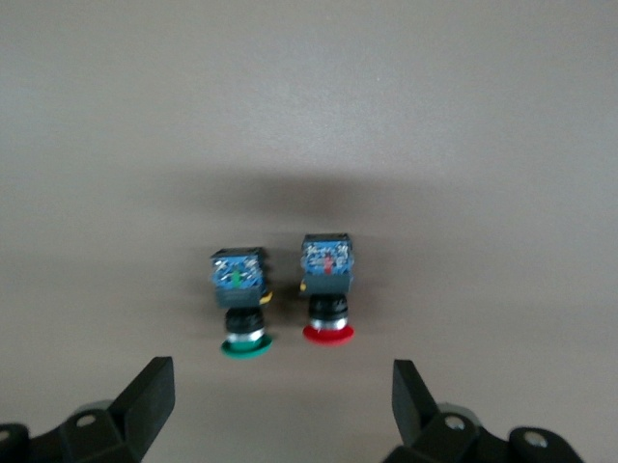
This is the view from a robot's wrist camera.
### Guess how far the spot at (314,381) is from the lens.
12.3 inches

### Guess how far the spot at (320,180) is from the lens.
11.0 inches

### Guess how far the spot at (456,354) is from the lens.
12.0 inches

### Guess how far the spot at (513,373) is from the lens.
12.1 inches

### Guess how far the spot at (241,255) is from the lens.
10.5 inches

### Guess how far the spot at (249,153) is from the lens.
10.8 inches

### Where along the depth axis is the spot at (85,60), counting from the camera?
10.4 inches

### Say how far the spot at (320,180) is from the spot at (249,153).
2.2 inches

